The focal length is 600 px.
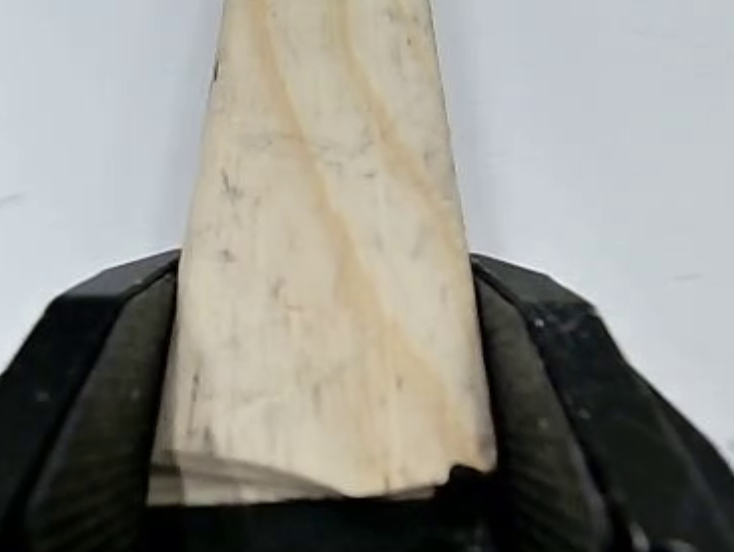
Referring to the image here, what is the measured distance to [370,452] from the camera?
7.2 cm

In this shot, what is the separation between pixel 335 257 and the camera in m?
0.08

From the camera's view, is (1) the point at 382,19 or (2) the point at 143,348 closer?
(2) the point at 143,348

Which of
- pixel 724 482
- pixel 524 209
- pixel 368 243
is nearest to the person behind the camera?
pixel 724 482

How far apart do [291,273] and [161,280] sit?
17 mm

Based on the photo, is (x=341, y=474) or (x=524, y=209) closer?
(x=341, y=474)

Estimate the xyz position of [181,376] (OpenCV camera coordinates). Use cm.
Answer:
(-2.4, 1.3, 7.7)

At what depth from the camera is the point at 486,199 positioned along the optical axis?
0.13 m

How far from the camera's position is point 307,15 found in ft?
0.35

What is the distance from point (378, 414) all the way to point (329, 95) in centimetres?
5.3

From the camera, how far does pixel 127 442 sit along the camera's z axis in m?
0.07

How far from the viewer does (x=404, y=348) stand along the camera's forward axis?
77mm

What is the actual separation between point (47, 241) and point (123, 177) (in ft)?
0.06

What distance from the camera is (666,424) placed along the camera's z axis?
0.199ft

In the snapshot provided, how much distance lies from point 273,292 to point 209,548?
3.1 centimetres

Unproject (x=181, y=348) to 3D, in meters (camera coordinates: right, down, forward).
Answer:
(-0.024, 0.009, 0.078)

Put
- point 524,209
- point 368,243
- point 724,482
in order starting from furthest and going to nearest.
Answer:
point 524,209, point 368,243, point 724,482

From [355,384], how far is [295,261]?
1.9 cm

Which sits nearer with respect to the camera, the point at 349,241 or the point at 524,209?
the point at 349,241

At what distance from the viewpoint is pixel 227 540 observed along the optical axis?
0.236 feet

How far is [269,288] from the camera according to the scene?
0.08m

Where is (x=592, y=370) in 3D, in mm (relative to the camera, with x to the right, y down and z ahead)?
(23, 10, 64)

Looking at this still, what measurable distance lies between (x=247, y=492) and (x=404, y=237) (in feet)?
0.13
